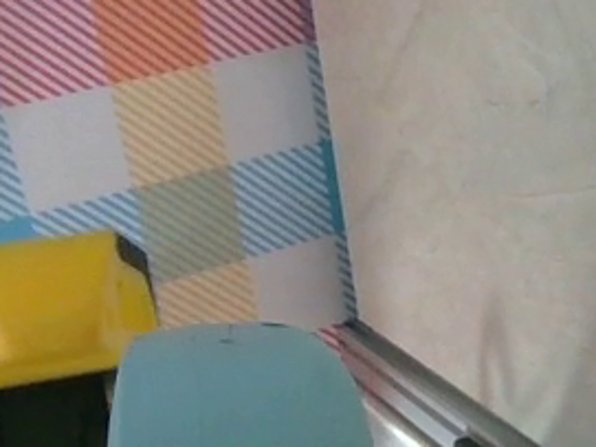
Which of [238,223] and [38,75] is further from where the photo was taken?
[238,223]

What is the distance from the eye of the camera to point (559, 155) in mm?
453

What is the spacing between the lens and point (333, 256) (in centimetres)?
80.7

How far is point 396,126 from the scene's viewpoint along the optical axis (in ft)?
2.01

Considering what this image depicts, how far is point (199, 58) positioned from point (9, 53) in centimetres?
15.3

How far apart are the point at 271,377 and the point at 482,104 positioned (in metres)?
0.44

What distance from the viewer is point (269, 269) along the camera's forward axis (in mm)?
784

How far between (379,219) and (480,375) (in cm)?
14.9

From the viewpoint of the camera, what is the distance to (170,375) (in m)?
0.09

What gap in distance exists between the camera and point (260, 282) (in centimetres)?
78.3

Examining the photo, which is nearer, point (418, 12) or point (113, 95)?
point (418, 12)

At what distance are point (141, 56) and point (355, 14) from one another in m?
0.19

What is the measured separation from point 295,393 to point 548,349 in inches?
17.46

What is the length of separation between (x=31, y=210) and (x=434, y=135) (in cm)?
33.4

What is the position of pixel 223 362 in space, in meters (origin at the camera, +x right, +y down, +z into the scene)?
(-0.008, 0.015, 0.090)

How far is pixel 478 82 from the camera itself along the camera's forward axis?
0.51 metres

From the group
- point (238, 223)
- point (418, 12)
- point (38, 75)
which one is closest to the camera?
point (418, 12)

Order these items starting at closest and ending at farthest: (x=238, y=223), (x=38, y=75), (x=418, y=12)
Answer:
(x=418, y=12)
(x=38, y=75)
(x=238, y=223)

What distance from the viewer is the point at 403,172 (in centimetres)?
61.9

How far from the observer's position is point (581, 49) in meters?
0.42

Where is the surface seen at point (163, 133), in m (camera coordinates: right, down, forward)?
(-0.113, -0.075, 0.725)

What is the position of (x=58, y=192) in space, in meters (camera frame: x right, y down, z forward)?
(-0.197, -0.025, 0.700)
